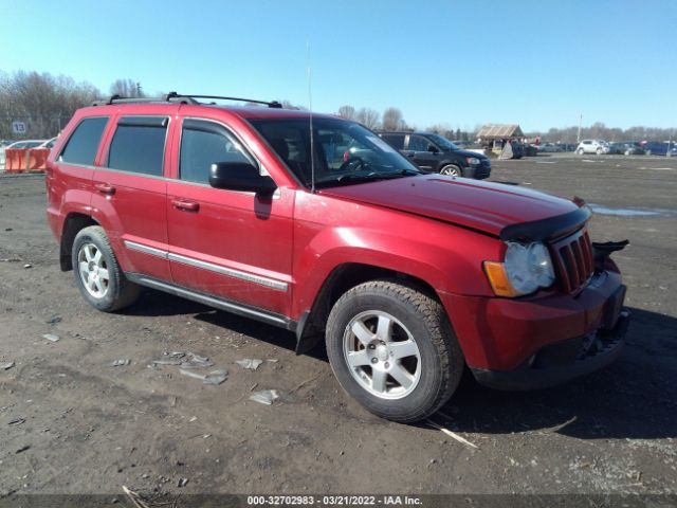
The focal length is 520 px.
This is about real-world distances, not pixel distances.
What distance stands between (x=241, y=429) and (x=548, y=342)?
1.81 m

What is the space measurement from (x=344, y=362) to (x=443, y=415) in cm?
70

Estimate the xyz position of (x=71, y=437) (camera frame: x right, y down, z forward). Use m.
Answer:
(-1.54, 1.05, 2.98)

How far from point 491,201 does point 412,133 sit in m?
14.0

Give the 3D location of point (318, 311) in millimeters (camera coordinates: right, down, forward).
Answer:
(-129, 381, 3432)

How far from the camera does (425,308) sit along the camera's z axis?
287 centimetres

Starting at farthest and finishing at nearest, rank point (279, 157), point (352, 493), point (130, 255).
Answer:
point (130, 255)
point (279, 157)
point (352, 493)

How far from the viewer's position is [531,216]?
3.03m

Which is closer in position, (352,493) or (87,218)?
(352,493)

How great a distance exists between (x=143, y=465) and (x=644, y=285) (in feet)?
17.8

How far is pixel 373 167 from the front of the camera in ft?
13.3

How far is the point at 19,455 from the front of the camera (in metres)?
2.80

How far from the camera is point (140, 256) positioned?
445cm

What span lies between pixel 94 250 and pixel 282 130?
7.75 ft

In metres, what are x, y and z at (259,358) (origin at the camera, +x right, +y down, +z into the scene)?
(-0.61, 0.81, 4.02)

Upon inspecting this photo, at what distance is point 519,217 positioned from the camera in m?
2.97

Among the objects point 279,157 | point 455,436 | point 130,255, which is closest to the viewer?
point 455,436

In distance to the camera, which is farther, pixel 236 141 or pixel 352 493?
pixel 236 141

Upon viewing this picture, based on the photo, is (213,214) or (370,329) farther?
(213,214)

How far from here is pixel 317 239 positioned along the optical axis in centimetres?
327

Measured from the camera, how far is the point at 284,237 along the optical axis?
3.45m

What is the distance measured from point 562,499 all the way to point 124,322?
3853 millimetres

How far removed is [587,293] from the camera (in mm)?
3043
